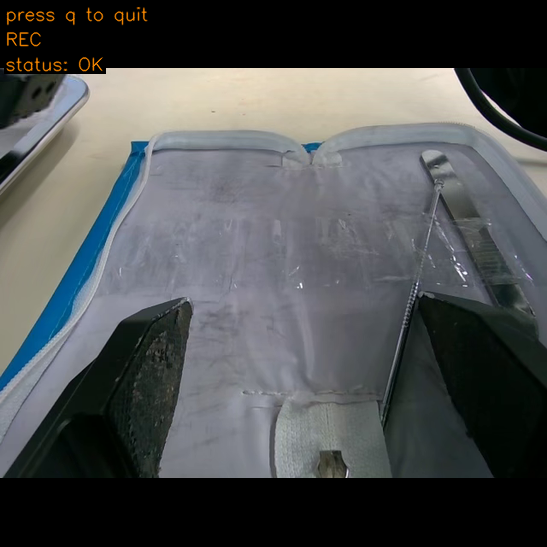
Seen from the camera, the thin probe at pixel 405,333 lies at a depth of 9.9 centimetres.
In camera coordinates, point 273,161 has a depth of 16.2 centimetres.
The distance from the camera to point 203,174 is 15.7 centimetres.
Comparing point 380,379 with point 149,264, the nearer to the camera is point 380,379.
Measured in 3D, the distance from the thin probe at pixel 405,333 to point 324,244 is 4.2 centimetres.
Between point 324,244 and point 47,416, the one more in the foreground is point 47,416.
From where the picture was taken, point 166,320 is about 8.1 centimetres away.
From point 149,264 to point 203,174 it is 5.7 centimetres.
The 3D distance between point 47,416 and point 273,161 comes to 13.7 centimetres.
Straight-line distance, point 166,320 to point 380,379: 5.8 centimetres.
